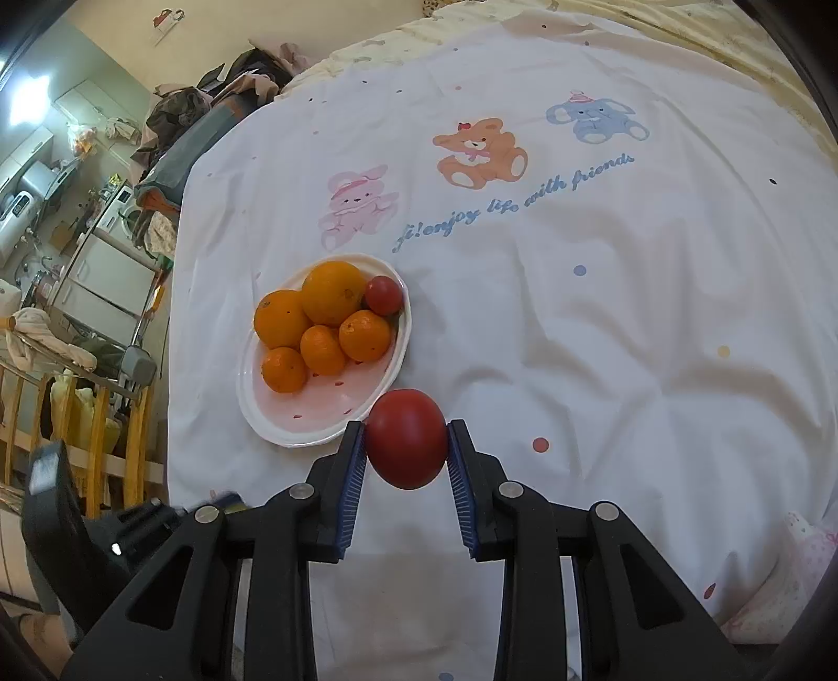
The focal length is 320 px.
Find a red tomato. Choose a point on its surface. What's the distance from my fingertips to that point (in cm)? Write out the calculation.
Where the fingertips would meet: pixel (409, 437), depth ~ 12.9 cm
Red tomato: pixel (406, 438), depth ~ 10.2 cm
Ahead = object depth - fingertip depth = 10.2 - 12.9 = -2.7 cm
Right of the fingertips ~ -0.1 cm
Down from the fingertips ~ -0.7 cm
Total distance = sqrt(ahead**2 + right**2 + down**2) = sqrt((-2.7)**2 + (-0.1)**2 + (-0.7)**2) = 2.8 cm
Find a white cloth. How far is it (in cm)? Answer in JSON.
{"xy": [603, 334], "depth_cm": 19.3}
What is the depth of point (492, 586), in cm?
14.7
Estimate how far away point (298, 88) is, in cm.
62.8
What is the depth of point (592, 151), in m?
0.24
